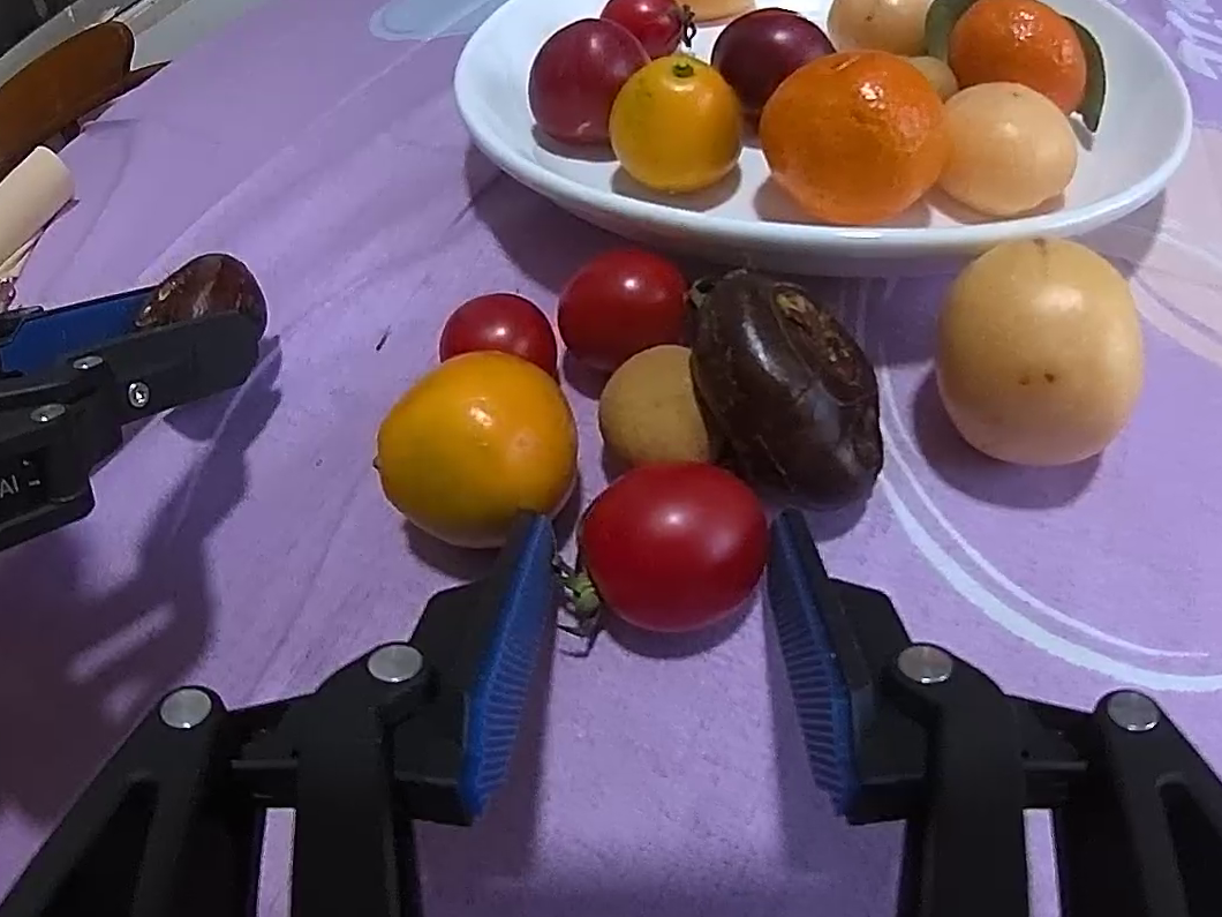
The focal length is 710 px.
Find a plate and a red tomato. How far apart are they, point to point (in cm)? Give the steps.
Plate: pixel (529, 15), depth ≈ 26.4 cm
Red tomato: pixel (677, 541), depth ≈ 11.2 cm
Difference in the image plane ≈ 17.8 cm
Depth difference = 26.4 − 11.2 = 15.2 cm
Straight-line distance = √(difference in the image plane² + depth difference²) = √(17.8² + 15.2²) = 23.4 cm
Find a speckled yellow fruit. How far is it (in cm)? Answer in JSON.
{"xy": [479, 448], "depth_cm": 12.1}
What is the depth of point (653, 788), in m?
0.108
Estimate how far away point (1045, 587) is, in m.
0.122
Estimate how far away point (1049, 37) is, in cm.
17.8
